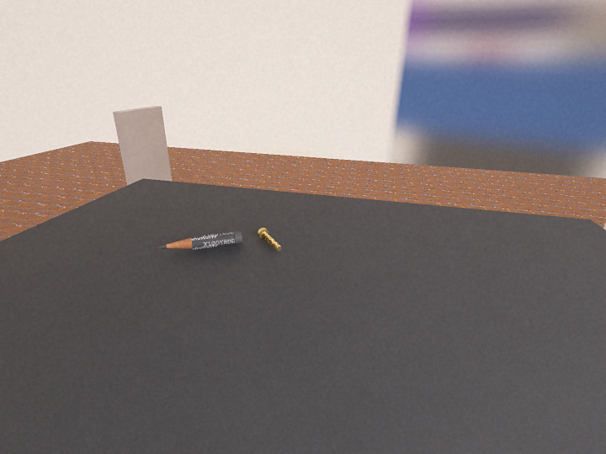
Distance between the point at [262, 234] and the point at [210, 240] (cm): 7
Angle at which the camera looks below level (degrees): 25
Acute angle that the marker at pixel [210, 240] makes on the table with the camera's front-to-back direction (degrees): 71
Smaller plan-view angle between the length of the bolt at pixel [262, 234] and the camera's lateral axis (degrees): 60
